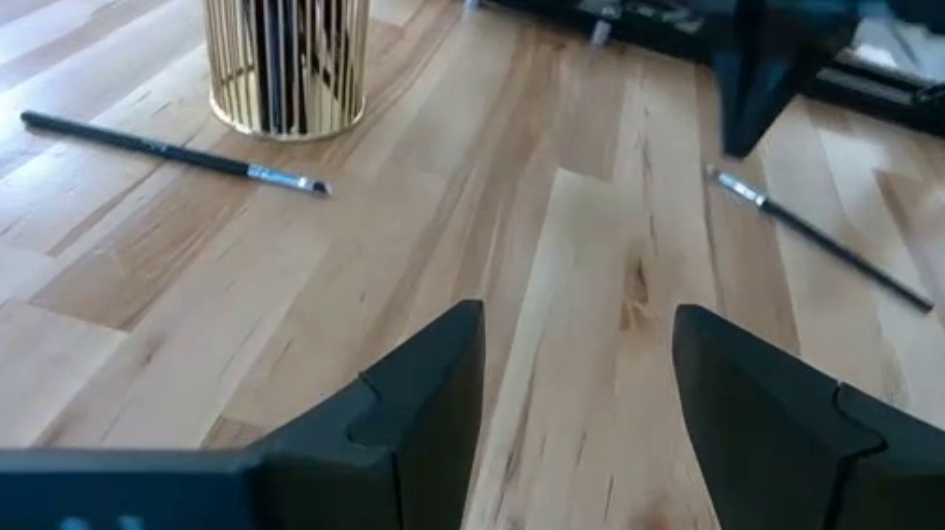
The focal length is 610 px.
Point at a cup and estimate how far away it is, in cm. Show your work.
Location: (284, 10)
Endpoints: (204, 14), (366, 14)
Size in pixels = 366 − 204 = 162 px
Actual size ≈ 7.4 cm
Distance = focal length × actual size / size in pixels = 610 × 7.4 / 162 = 27.9 cm
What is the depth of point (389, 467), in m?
0.054
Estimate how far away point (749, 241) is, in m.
0.341
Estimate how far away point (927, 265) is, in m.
0.364
